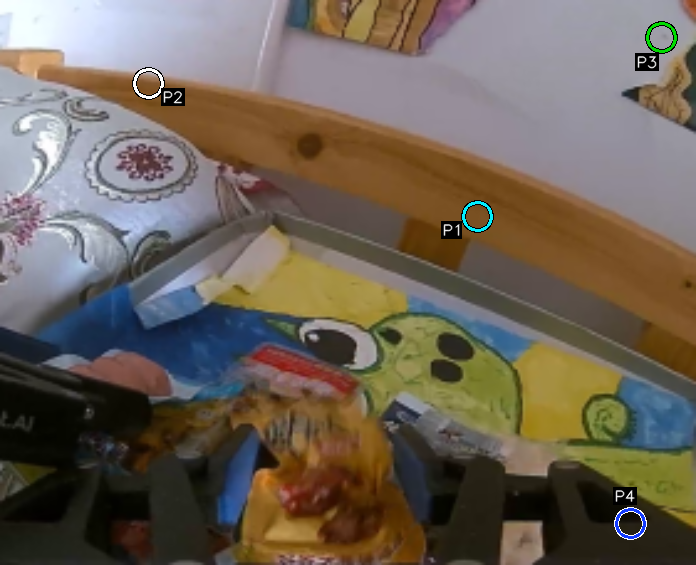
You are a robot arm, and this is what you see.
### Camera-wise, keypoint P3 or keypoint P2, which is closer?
Between keypoint P3 and keypoint P2, the one that comes first in depth is keypoint P3.

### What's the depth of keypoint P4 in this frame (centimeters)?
The camera is separated from keypoint P4 by 6.0 cm.

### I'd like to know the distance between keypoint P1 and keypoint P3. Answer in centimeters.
A straight line from keypoint P1 to keypoint P3 would be 22.2 cm long.

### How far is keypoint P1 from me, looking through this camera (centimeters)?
The camera is separated from keypoint P1 by 31.4 cm.

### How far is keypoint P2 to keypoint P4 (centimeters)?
Straight-line distance, keypoint P2 to keypoint P4: 44.9 cm.

